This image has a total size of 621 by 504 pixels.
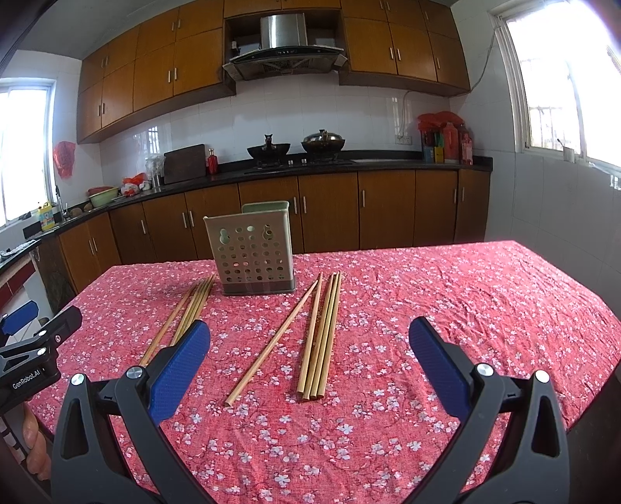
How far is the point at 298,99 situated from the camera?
1.692 m

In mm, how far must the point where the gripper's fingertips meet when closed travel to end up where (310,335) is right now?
172

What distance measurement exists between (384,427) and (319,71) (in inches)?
85.36

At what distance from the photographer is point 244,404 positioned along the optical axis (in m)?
0.199

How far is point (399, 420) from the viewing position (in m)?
0.170

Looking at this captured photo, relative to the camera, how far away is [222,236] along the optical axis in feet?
1.153

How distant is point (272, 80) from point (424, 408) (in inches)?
85.98

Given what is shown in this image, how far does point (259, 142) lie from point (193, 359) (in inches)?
78.56

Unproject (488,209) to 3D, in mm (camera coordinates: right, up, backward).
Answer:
(1477, 354, -1554)

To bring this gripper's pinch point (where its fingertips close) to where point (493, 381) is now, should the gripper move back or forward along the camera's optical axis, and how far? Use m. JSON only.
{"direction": "back", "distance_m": 0.077}

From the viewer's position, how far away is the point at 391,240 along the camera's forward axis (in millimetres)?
1613

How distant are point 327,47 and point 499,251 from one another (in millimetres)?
1582

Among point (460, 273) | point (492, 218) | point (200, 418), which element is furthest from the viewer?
point (492, 218)

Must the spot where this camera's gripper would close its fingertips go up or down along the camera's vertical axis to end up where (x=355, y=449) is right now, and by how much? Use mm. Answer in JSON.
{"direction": "down", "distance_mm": 131}

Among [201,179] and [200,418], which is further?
[201,179]

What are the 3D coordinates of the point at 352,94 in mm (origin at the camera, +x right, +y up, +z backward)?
(365, 1344, -1695)

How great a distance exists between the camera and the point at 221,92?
1490 millimetres

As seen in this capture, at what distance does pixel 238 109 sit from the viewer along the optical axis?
1685mm

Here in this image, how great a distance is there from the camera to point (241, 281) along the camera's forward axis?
387 millimetres

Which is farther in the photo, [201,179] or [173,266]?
[201,179]

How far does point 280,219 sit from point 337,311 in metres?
0.157

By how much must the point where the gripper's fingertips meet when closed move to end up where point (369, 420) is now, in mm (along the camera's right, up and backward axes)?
(53, -118, -46)

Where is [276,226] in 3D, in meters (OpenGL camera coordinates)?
(-0.049, 0.037, -0.348)

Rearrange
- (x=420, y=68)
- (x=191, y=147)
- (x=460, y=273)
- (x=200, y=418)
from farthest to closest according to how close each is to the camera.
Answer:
(x=191, y=147) → (x=420, y=68) → (x=460, y=273) → (x=200, y=418)

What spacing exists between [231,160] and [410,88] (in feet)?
5.560

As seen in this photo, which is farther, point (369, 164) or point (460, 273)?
point (369, 164)

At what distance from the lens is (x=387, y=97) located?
5.612 ft
